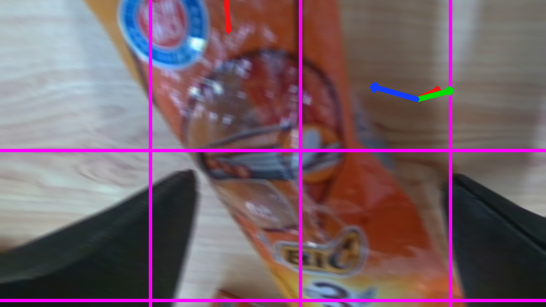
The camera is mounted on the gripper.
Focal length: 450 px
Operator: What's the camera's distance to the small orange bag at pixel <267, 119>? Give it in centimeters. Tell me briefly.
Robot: I'd estimate 11.5cm.
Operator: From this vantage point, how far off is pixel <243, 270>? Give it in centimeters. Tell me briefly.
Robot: Roughly 19.0cm.
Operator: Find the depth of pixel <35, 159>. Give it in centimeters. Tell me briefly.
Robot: Somewhere near 18.0cm.
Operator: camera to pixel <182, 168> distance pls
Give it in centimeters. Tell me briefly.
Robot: About 16.8cm from the camera.
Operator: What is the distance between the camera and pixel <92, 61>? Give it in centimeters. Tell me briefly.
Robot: 15.0cm or so.
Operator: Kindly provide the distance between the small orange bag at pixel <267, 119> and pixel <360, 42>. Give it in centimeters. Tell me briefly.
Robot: They're about 3.8cm apart.
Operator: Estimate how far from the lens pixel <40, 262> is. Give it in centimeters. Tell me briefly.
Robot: 8.1cm or so.
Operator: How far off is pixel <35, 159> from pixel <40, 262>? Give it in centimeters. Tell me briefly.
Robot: About 11.1cm apart.
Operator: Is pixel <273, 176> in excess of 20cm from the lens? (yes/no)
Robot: no
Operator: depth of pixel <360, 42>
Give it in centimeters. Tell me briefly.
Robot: Its depth is about 12.8cm.
